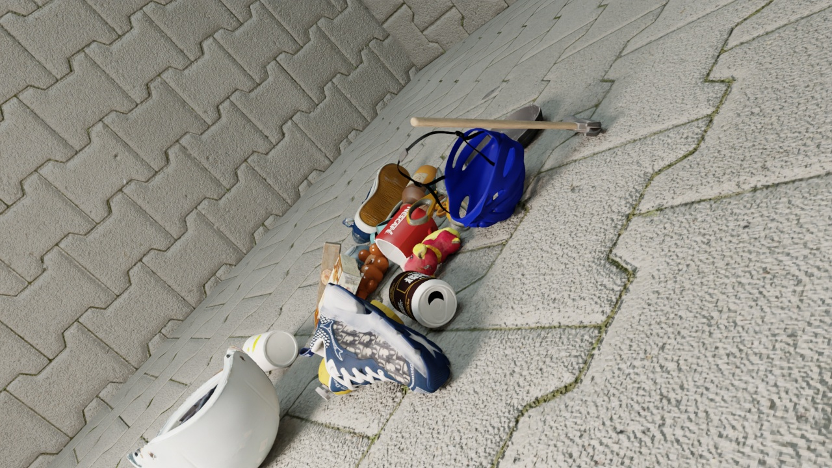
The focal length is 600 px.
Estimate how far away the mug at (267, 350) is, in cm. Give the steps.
Edge pixels: (243, 351), (294, 337)
True size ~ 11.3 cm
Size in pixels = sqrt((294 - 243)**2 + (351 - 337)**2) = 53 px
Distance = focal length * true size / size in pixels = 600 * 11.3 / 53 = 127.9 cm
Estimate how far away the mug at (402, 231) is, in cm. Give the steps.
Edge pixels: (434, 201), (383, 254)
True size ~ 14.4 cm
Size in pixels = sqrt((434 - 383)**2 + (254 - 201)**2) = 74 px
Distance = focal length * true size / size in pixels = 600 * 14.4 / 74 = 116.8 cm
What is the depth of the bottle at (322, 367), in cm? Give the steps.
Edge pixels: (388, 306), (320, 395)
True size ~ 17.5 cm
Size in pixels = sqrt((388 - 320)**2 + (395 - 306)**2) = 112 px
Distance = focal length * true size / size in pixels = 600 * 17.5 / 112 = 93.8 cm
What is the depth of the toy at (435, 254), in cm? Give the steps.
Edge pixels: (454, 228), (414, 271)
True size ~ 10.4 cm
Size in pixels = sqrt((454 - 414)**2 + (271 - 228)**2) = 59 px
Distance = focal length * true size / size in pixels = 600 * 10.4 / 59 = 105.8 cm
